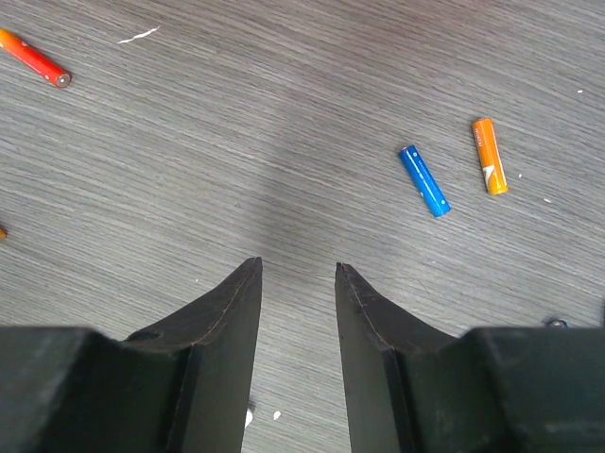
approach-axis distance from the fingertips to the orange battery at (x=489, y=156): 8.0 centimeters
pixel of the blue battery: (x=423, y=180)
